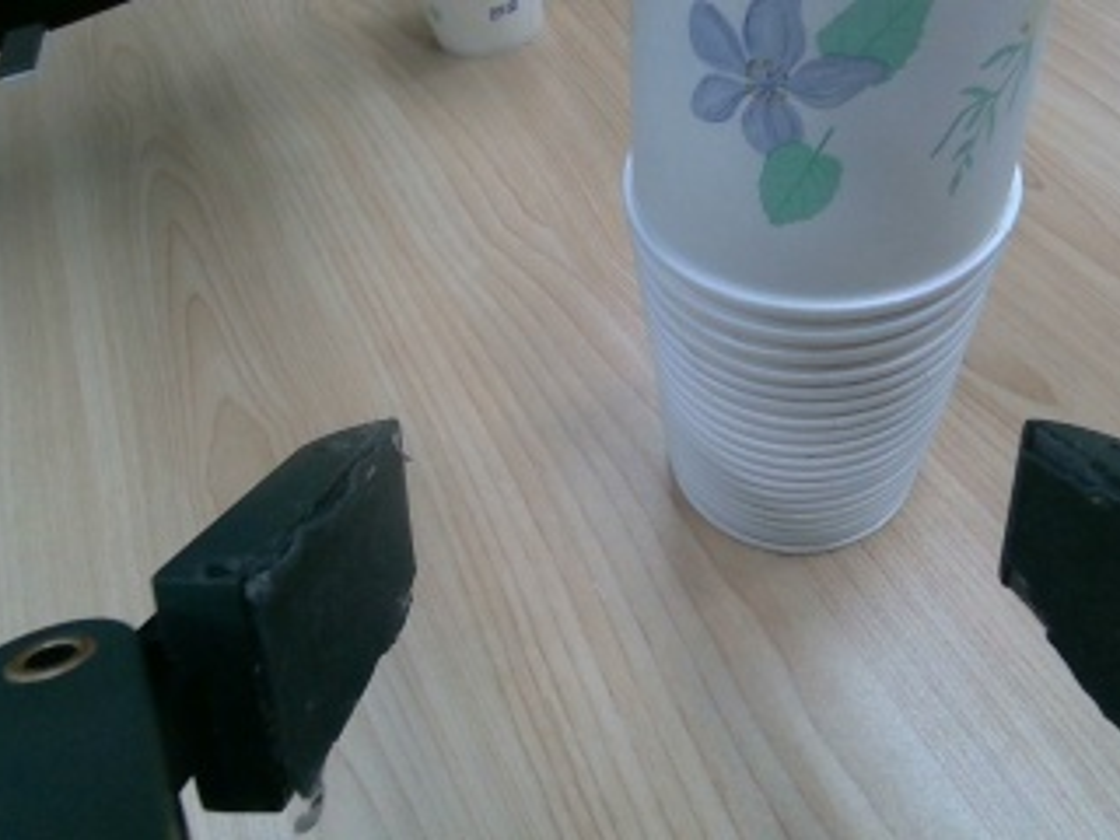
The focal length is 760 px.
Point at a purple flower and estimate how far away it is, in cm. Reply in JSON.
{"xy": [757, 78], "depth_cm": 10.2}
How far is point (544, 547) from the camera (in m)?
0.217
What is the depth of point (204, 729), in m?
0.065
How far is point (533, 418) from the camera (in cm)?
24.2
